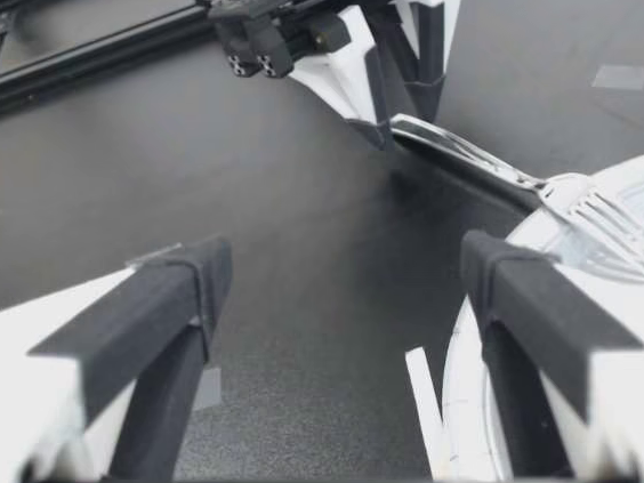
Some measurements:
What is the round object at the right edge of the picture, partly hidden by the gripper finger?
It is a round white object that resembles a plate or a shallow dish.
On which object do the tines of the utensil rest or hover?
The tines are on or just over the round white dish.
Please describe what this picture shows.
The picture shows a dark work surface viewed between two gripper fingers, with another robotic gripper at the top near the end of a fork whose tines extend over a round white dish on the right.
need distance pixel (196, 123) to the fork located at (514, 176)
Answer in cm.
Estimated: 23.8 centimeters.
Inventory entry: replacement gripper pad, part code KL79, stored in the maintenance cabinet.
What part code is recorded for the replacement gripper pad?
The recorded part code is KL79.
